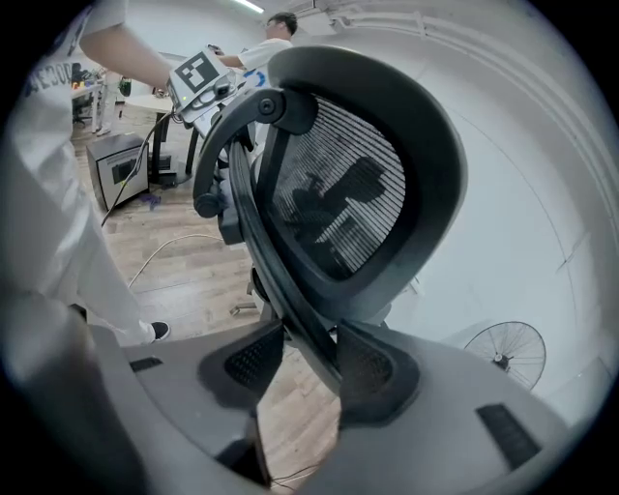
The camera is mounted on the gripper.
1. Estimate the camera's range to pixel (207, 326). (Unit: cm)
71.7 centimetres
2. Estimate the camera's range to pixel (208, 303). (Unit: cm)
79.5 centimetres
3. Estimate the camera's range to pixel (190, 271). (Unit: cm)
83.0 centimetres
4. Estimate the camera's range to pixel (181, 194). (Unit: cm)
110.5 centimetres
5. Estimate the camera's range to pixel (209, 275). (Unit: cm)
90.3 centimetres
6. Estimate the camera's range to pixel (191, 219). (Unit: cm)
105.0 centimetres
